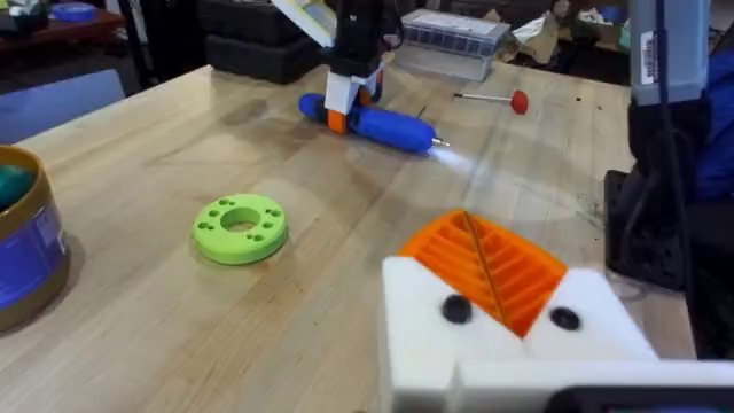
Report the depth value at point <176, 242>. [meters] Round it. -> The depth is 0.40 m.
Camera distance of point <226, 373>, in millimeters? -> Somewhere near 300 mm.
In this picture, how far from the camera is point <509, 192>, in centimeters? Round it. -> Close to 51 cm.
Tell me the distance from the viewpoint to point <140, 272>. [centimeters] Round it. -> 37 cm or so.
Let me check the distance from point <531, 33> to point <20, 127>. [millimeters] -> My estimate is 1706 mm.
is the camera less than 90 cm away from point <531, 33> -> no
